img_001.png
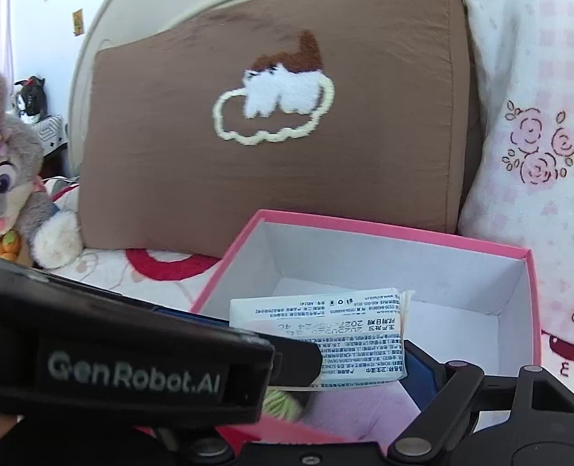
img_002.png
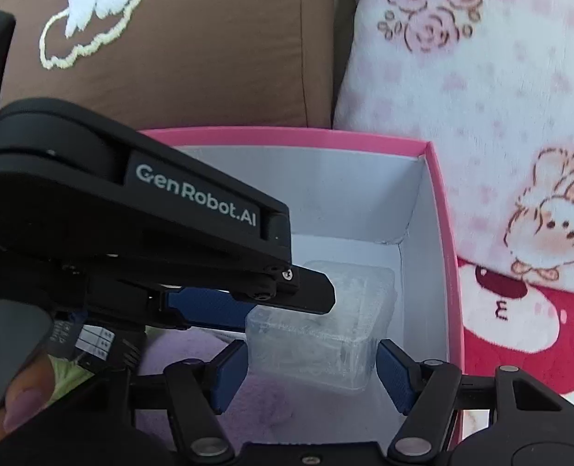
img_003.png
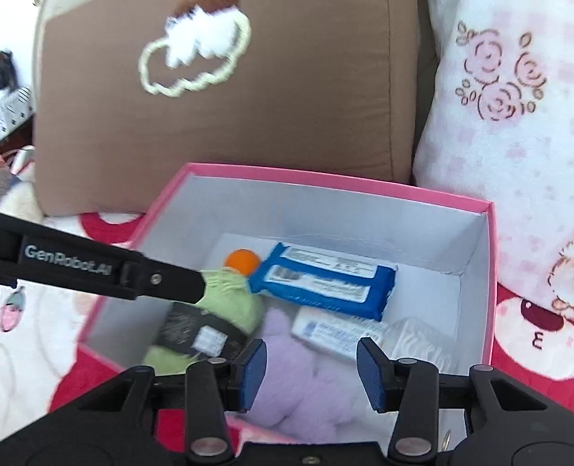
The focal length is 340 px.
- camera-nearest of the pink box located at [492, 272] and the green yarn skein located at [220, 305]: the pink box
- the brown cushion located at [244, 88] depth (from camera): 0.282 m
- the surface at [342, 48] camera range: 0.240 m
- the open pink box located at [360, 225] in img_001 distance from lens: 0.337 m
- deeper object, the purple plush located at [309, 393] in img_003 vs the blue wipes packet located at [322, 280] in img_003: the blue wipes packet
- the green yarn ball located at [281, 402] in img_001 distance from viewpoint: 0.254 m
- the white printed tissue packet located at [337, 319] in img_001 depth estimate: 0.130 m
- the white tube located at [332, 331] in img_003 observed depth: 0.286 m
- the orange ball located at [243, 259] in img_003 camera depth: 0.336 m
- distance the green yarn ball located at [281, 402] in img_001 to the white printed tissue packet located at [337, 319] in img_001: 0.164 m
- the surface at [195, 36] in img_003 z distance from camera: 0.282 m
